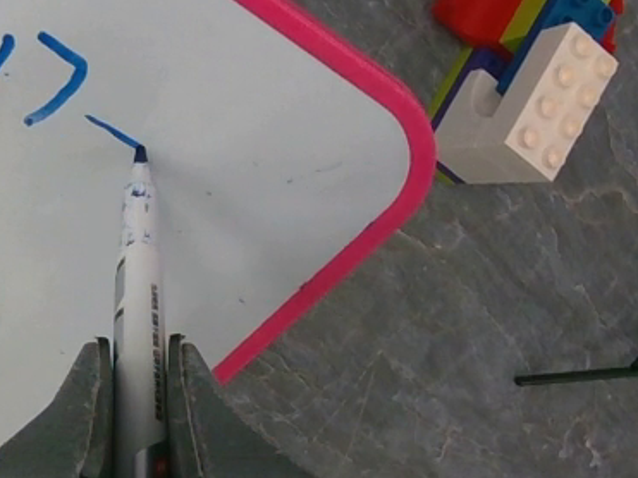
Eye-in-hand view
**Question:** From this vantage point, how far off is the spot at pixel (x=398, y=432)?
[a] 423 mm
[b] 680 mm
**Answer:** [a]

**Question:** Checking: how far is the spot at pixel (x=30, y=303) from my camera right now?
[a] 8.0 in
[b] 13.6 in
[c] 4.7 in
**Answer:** [a]

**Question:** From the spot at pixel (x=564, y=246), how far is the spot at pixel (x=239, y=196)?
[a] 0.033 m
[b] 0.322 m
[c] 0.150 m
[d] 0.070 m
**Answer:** [b]

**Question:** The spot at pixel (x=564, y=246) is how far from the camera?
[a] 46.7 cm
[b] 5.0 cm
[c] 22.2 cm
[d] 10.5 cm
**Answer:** [a]

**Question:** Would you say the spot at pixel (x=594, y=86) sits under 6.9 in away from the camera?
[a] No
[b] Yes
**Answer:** [a]

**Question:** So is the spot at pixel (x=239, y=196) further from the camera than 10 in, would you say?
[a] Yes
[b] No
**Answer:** [b]

